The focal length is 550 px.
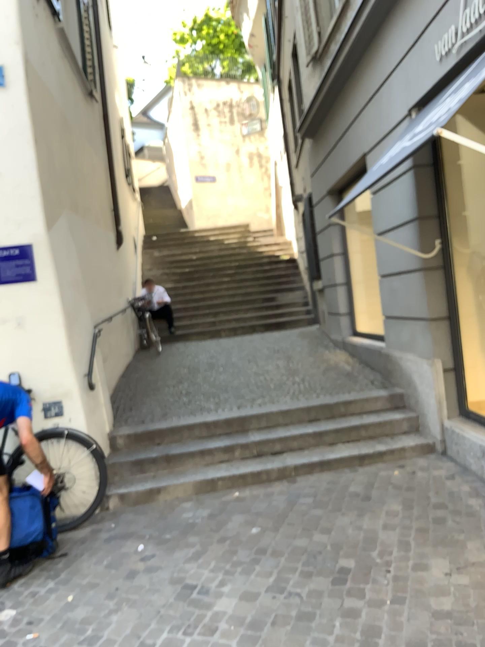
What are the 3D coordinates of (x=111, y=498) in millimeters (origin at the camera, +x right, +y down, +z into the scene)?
(-991, 1320, 4113)

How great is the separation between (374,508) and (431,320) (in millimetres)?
1689

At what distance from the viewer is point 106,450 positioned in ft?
15.0

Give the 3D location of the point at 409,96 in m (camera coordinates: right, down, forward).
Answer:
(1.23, -1.67, 4.07)

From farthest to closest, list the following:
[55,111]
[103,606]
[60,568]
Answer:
[55,111]
[60,568]
[103,606]

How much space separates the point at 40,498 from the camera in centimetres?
340

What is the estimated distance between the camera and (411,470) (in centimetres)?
412

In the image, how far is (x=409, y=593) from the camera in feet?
8.53

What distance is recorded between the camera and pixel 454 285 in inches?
167

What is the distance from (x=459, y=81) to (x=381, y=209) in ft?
5.27

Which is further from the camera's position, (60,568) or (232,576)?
(60,568)

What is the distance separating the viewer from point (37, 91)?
4.43 meters

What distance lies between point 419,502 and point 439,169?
8.22ft

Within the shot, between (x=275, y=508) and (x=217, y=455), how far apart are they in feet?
2.96

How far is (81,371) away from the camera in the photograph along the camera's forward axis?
14.3 feet

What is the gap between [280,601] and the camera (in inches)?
105

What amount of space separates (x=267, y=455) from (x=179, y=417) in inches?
34.3

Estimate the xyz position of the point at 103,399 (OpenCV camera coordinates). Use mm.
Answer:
(-1216, 675, 4773)

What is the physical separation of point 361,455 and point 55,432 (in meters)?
2.39

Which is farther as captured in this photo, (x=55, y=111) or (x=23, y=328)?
(x=55, y=111)

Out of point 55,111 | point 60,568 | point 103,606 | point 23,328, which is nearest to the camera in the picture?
point 103,606

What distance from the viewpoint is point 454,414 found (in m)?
4.29

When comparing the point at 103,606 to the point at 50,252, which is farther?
the point at 50,252
